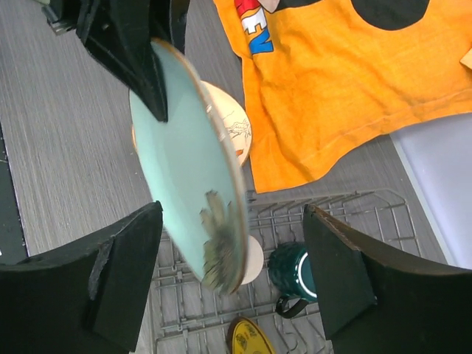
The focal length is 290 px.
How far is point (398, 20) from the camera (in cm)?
43.6
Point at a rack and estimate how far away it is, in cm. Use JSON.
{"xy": [192, 317], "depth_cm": 44.0}
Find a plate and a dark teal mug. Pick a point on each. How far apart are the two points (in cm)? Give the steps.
Plate: pixel (190, 167), depth ≈ 22.4 cm
Dark teal mug: pixel (290, 276), depth ≈ 40.9 cm
Offset across the image ≈ 18.6 cm
Depth offset = 40.9 - 22.4 = 18.5 cm
Distance = √(offset across the image² + depth offset²) = √(18.6² + 18.5²) = 26.2 cm
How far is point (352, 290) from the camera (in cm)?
8.6
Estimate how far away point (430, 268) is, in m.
0.068
